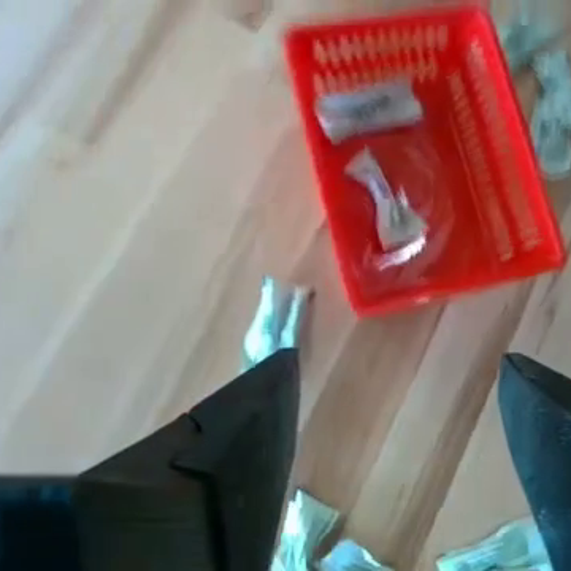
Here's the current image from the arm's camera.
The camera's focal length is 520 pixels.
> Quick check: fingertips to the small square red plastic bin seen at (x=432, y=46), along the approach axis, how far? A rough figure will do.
23 cm.
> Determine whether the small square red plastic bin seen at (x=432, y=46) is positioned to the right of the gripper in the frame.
Yes
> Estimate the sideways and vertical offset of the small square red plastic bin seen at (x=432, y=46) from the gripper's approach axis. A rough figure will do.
3 cm right; 9 cm up.
